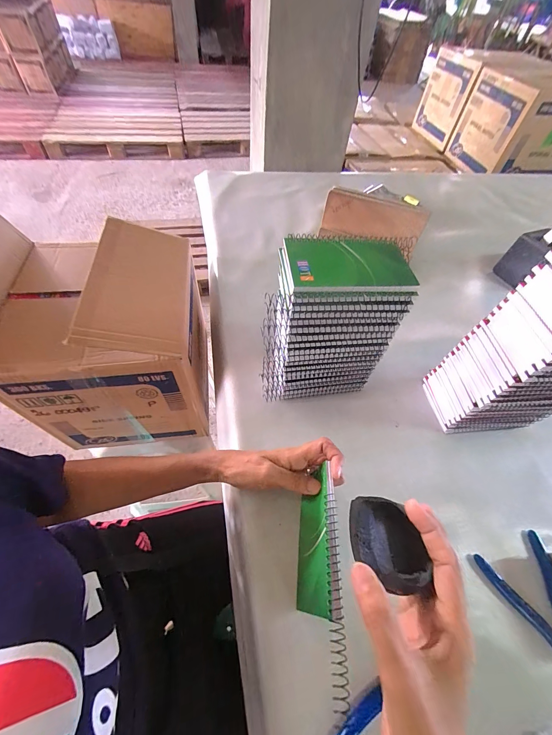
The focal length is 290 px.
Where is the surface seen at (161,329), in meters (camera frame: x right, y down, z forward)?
(-0.166, -0.053, 0.423)

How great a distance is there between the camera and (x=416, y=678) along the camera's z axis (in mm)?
166

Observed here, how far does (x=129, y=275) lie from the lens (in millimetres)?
452

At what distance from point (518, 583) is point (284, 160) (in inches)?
43.12

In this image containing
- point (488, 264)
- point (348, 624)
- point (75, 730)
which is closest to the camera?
point (75, 730)

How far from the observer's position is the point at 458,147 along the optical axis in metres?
1.149

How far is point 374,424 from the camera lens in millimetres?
424

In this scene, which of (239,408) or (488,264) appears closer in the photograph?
(239,408)

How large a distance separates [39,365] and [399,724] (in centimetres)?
49.5

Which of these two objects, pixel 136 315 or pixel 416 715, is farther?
pixel 136 315

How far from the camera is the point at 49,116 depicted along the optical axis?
1.814 metres

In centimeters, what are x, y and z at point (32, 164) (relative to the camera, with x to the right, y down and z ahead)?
(-157.0, -130.0, 189.0)

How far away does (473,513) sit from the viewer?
36.7 cm

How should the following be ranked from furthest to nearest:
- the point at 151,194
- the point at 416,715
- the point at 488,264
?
the point at 151,194, the point at 488,264, the point at 416,715

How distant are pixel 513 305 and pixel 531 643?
35.1 centimetres

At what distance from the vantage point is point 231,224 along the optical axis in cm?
67.7

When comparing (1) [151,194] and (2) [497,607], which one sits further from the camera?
(1) [151,194]

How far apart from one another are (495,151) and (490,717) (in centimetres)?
139.9

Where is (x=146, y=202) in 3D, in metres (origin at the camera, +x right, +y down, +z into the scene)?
(-0.866, -1.092, 1.960)

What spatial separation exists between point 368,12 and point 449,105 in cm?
69.6

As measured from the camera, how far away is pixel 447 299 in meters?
0.576

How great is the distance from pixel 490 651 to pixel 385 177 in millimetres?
1022

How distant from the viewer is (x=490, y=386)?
34.9cm
